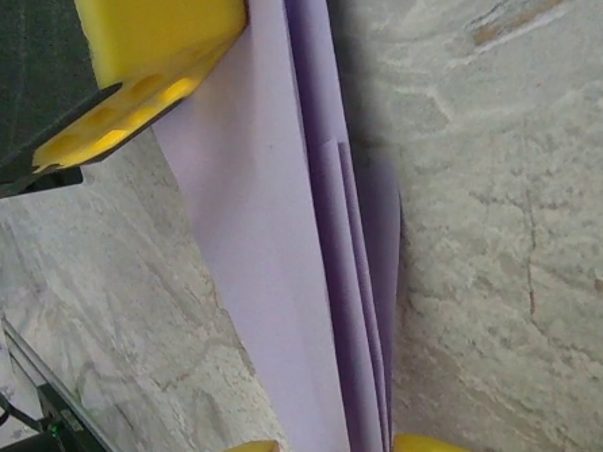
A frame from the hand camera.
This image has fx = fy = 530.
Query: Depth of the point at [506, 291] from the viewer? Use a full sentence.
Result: The distance from the camera to the point at [506, 291] is 3.4 inches.
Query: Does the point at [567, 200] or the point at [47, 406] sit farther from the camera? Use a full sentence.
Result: As for the point at [567, 200] and the point at [47, 406], the farther away is the point at [47, 406].
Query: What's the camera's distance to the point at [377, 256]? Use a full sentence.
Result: The z-distance from the camera to the point at [377, 256] is 4.2 inches.
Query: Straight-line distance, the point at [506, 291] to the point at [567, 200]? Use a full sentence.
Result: Measured point to point, the point at [506, 291] and the point at [567, 200] are 0.7 inches apart.
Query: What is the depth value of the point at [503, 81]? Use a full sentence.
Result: The point at [503, 81] appears at a camera distance of 3.2 inches.
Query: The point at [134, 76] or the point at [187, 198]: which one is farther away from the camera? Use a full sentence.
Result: Checking the point at [134, 76] against the point at [187, 198], the farther from the camera turns out to be the point at [187, 198].
